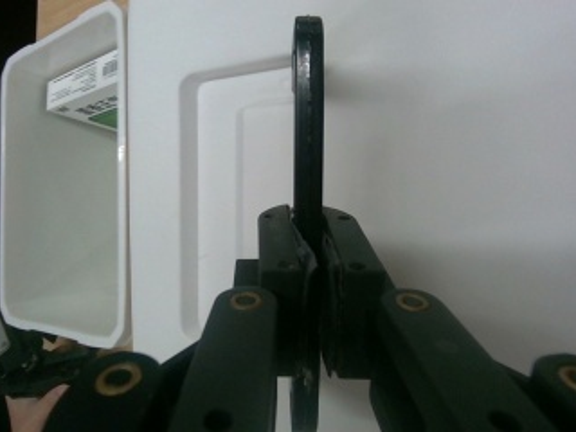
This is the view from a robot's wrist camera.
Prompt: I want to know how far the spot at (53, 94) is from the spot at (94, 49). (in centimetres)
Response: 6.9 cm

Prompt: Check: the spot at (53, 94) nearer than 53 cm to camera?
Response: yep

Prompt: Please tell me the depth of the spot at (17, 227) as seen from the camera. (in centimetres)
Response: 34.2 cm

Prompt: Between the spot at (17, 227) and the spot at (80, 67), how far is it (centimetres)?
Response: 15.5 cm

